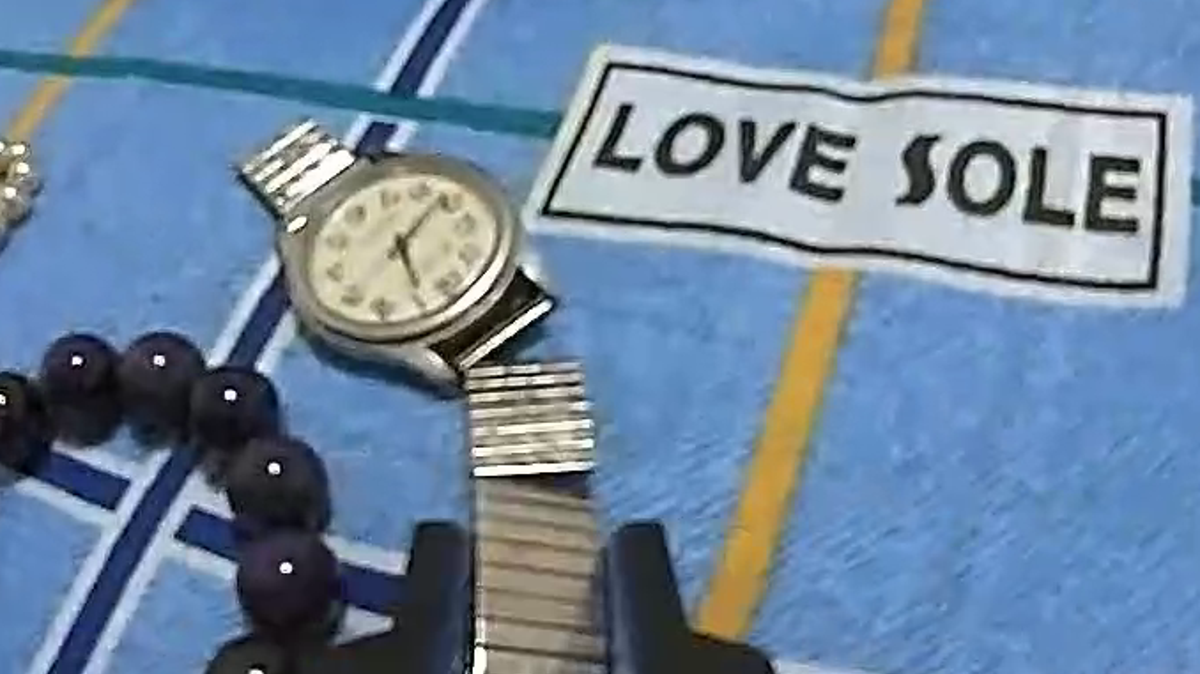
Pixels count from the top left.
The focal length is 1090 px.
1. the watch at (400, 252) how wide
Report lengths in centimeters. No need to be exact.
approx. 4 centimeters
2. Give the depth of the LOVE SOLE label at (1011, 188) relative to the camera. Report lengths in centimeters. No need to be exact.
approx. 14 centimeters
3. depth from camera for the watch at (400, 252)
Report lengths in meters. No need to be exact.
approx. 0.16 meters
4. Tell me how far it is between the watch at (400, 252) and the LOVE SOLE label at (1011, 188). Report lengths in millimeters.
approx. 89 millimeters
